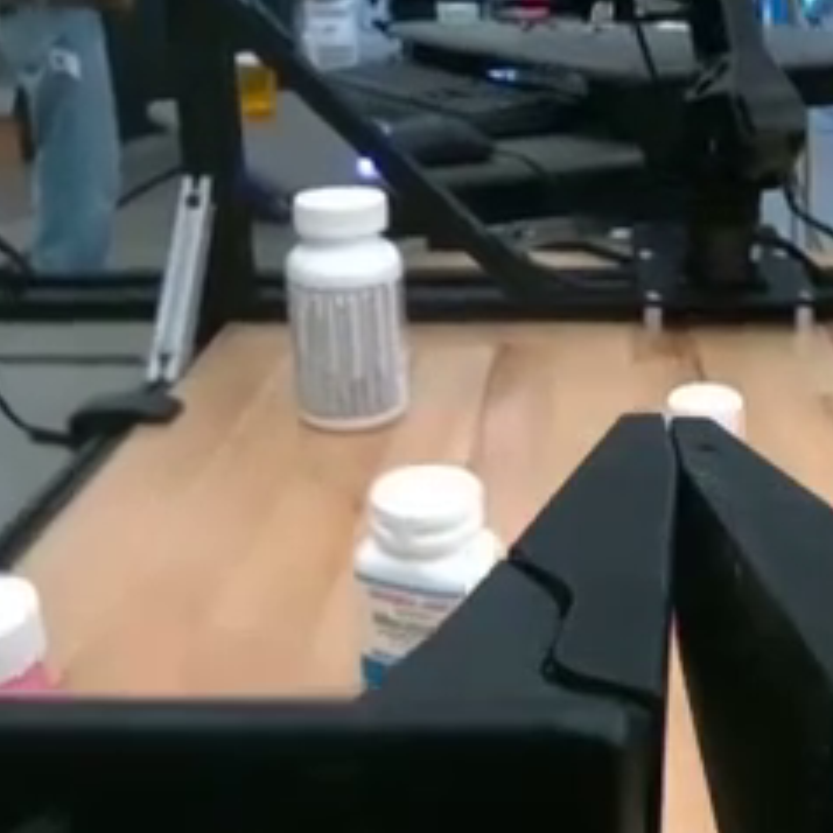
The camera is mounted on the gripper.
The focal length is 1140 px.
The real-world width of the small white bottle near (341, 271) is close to 62 mm.
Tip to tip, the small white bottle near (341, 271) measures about 135 mm.
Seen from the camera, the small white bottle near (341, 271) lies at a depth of 618 mm.
